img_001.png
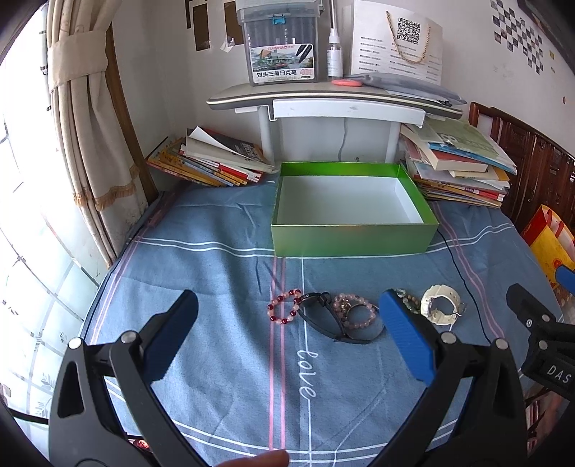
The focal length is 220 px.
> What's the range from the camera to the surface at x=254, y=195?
501 mm
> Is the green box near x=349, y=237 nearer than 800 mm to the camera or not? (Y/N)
Y
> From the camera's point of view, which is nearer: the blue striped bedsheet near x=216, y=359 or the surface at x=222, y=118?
The blue striped bedsheet near x=216, y=359
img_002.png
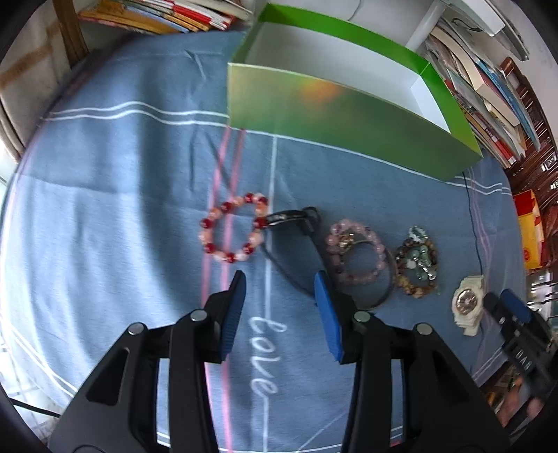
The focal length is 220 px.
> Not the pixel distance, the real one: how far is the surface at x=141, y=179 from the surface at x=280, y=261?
137 mm
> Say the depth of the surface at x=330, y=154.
197 mm
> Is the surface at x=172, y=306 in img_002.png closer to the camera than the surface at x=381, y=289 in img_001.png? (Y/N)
Y
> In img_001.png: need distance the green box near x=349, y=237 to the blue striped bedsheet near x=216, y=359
265 mm
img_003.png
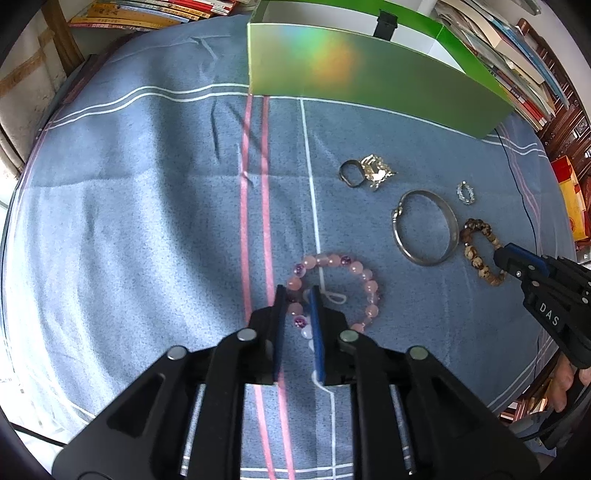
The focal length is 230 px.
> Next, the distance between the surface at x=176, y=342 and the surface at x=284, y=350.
67 mm
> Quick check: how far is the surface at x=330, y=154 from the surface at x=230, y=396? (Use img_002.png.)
229 mm
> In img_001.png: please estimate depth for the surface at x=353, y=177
483 mm
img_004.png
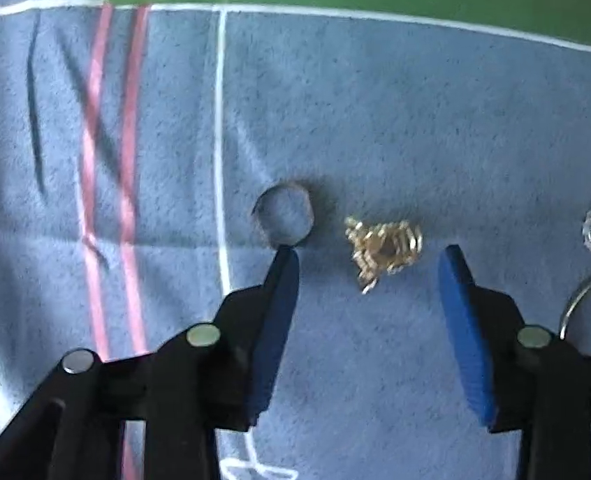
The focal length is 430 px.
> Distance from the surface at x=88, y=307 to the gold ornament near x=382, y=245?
101 mm
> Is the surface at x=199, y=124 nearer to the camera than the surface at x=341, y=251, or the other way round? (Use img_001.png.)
The surface at x=341, y=251
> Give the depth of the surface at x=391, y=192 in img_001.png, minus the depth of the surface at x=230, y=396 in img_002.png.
371 mm
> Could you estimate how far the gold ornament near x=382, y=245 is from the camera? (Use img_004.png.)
136 mm
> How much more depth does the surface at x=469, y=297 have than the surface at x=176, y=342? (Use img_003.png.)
27 mm
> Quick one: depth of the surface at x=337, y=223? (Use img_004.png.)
140 mm
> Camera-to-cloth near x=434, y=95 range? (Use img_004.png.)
142 mm
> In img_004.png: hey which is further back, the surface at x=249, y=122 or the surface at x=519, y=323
The surface at x=249, y=122
